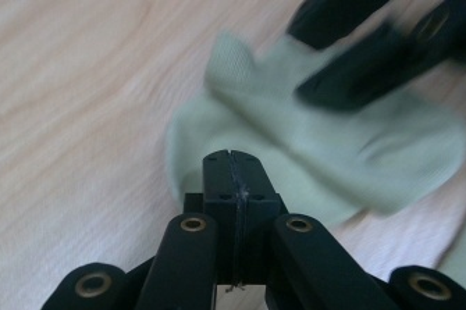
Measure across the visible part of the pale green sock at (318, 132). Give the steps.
True size ≈ 10.9 cm
Endpoints: (180, 109), (464, 157)
Size in pixels = √((464 - 180)² + (157 - 109)²) = 288 px
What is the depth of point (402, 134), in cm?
10.4
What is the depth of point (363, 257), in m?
0.106
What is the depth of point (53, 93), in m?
0.143
